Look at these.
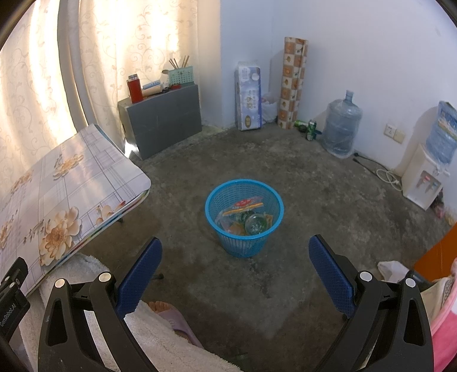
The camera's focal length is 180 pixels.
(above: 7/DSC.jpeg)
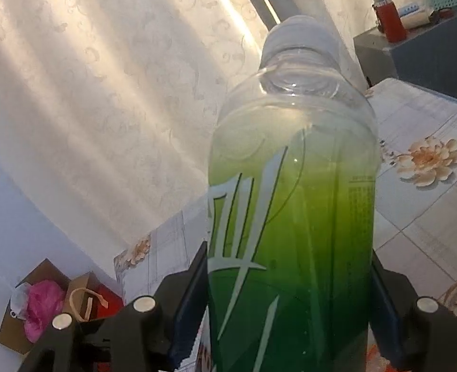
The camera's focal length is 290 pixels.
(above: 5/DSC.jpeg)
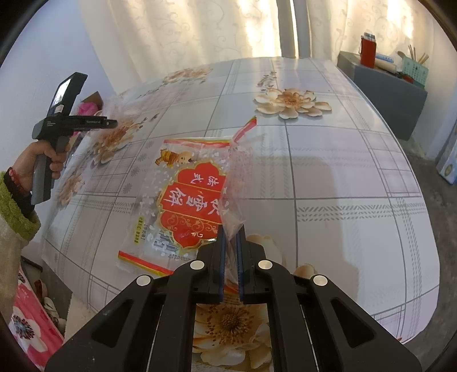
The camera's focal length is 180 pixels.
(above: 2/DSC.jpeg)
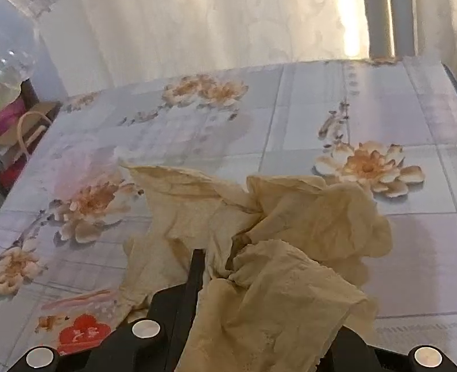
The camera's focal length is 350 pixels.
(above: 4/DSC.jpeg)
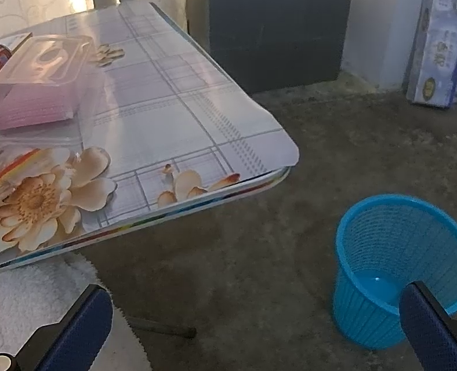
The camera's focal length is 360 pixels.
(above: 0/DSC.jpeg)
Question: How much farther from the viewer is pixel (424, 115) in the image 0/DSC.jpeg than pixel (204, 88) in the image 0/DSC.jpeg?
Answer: 85.6 cm

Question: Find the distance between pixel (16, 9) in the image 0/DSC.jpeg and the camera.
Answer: 92.4 cm

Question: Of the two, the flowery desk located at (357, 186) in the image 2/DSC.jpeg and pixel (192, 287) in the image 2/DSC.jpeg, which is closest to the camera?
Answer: pixel (192, 287) in the image 2/DSC.jpeg

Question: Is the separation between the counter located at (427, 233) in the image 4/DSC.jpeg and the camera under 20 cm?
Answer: no

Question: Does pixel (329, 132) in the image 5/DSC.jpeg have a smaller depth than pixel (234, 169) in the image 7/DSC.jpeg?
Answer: yes

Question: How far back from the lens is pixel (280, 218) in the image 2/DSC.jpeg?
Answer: 13.0 cm

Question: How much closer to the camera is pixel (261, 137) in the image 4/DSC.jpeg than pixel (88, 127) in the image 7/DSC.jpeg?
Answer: 9.7 cm

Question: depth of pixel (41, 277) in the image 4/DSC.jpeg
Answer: 33.1 cm

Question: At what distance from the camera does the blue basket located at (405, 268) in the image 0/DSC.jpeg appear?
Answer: 64.0 cm

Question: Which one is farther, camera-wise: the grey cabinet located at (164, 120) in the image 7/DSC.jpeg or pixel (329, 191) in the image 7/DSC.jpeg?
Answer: the grey cabinet located at (164, 120) in the image 7/DSC.jpeg

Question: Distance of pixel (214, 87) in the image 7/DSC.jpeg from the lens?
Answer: 125.8 cm

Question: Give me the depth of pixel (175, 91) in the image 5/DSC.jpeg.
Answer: 104.9 cm

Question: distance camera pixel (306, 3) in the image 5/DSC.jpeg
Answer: 89.0 cm

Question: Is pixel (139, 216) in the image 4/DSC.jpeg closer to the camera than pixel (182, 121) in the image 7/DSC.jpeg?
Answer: yes

